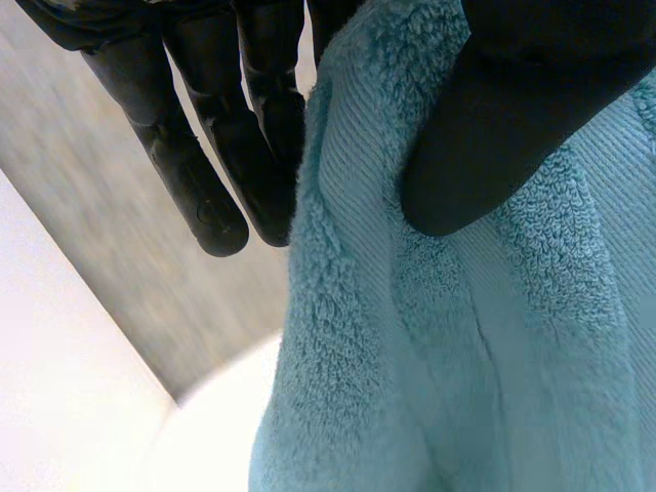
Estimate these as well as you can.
1. How far does the point at (69, 91) lie from the point of view of this shot?
A: 28.9 cm
B: 56.5 cm
C: 14.8 cm
B
2. Which of the point at (46, 170) or the point at (107, 396) is the shorter distance from the camera?
A: the point at (46, 170)
B: the point at (107, 396)
B
3. Give the depth of the point at (126, 294) relative to the camera.
A: 131.3 cm
B: 28.5 cm
C: 281.8 cm
D: 61.2 cm
D
4. please estimate depth for the point at (96, 299)
A: 59.1 cm
B: 34.6 cm
A
5. Does the gap between the lens and the point at (187, 230) exceed 40 cm?
A: No
B: Yes
B
6. What's the camera's distance to the point at (117, 235)?
A: 59.9 cm
B: 104.8 cm
A
